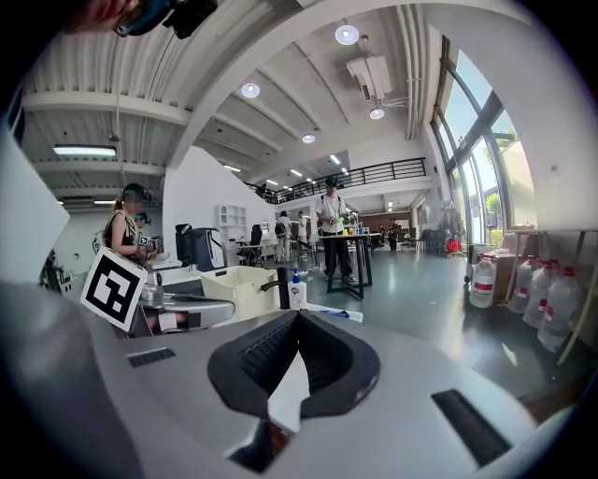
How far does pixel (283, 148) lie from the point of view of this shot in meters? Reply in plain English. 7.07 m, roughly.
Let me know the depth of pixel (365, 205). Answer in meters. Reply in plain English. It's 6.54 m away.
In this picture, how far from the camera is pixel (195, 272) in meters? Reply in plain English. I'd say 1.13 m.
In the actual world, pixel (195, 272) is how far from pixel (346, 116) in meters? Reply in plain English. My estimate is 7.26 m.
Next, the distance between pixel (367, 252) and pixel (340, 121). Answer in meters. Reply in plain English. They're about 6.64 m apart.
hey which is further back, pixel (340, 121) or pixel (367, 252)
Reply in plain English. Pixel (340, 121) is deeper.
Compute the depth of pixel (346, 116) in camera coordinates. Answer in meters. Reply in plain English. Roughly 4.70 m.
